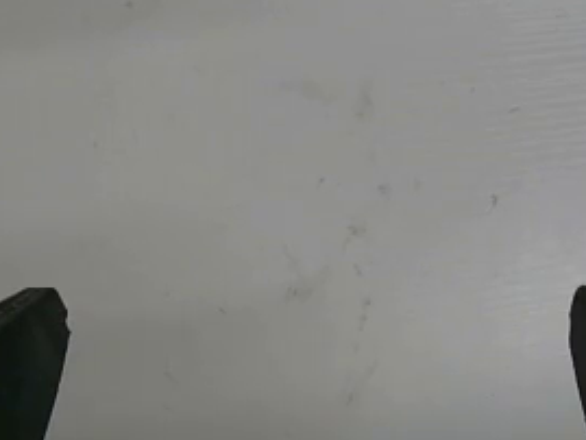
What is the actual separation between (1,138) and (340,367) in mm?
162

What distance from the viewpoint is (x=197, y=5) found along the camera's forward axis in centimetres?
32.3

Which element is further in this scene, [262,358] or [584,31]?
[262,358]

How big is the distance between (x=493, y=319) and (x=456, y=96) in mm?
92

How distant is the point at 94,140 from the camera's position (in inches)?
13.16

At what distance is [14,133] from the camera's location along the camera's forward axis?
334 mm

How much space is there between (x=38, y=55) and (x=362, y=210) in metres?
0.138

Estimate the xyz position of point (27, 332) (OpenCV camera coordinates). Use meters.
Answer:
(-0.042, 0.018, 0.138)

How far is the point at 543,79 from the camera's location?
325 millimetres

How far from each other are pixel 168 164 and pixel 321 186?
60 millimetres

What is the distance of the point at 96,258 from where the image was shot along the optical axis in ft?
1.129

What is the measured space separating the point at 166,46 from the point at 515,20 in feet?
0.437

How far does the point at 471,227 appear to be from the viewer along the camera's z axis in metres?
0.339

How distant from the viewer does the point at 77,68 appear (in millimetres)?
329

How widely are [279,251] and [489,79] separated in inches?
4.19

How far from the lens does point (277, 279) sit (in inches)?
13.58

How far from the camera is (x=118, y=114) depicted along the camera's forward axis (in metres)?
0.332

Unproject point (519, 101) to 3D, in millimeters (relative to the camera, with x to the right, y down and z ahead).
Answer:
(88, -46, 328)

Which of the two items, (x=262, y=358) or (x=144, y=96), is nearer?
(x=144, y=96)

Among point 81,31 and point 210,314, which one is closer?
point 81,31

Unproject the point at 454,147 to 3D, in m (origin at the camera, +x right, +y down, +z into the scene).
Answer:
(0.063, -0.029, 0.332)
